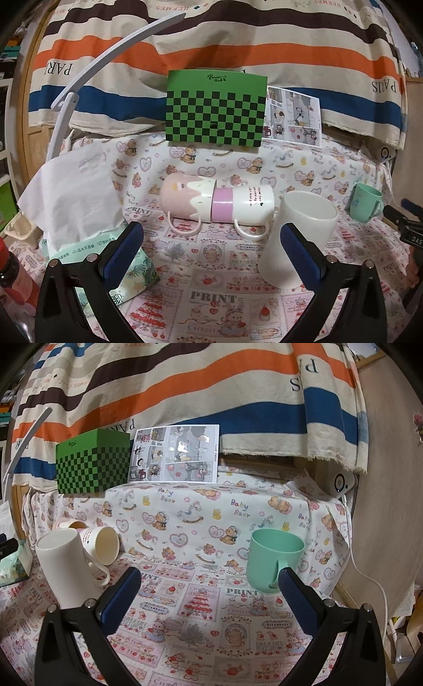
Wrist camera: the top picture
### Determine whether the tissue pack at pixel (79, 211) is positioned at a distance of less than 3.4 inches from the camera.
Nope

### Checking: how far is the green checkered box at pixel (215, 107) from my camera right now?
Roughly 10.1 inches

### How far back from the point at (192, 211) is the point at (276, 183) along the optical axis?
Roughly 2.6 inches

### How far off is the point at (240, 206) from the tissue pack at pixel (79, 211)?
Roughly 9.0 inches

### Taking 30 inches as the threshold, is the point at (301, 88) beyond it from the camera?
Nope

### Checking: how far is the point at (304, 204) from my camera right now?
Roughly 6.0 inches

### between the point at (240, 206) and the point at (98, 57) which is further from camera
The point at (240, 206)

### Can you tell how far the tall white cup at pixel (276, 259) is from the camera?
Roughly 6.3 inches

